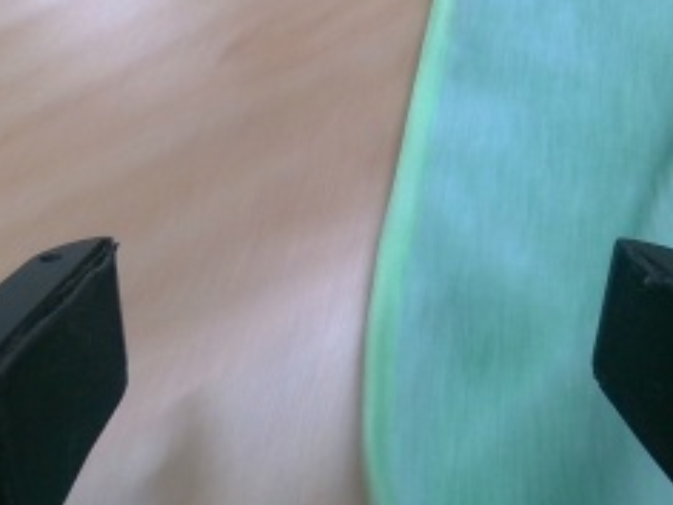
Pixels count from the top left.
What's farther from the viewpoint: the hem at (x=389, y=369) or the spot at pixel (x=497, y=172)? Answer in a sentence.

Checking the hem at (x=389, y=369) against the spot at pixel (x=497, y=172), the farther from the camera turns out to be the spot at pixel (x=497, y=172).

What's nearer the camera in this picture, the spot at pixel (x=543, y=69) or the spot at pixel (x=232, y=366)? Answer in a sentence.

Of the spot at pixel (x=543, y=69) and the spot at pixel (x=232, y=366), the lower depth value goes to the spot at pixel (x=232, y=366).

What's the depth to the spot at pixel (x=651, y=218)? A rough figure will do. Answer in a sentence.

The estimated depth of the spot at pixel (x=651, y=218) from the camera is 16 centimeters.

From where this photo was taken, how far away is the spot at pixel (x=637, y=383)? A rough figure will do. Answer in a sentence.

The camera sees the spot at pixel (x=637, y=383) at a depth of 9 centimeters.

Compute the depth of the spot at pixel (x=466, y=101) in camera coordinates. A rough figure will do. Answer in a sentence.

In camera coordinates, the spot at pixel (x=466, y=101) has a depth of 18 centimeters.

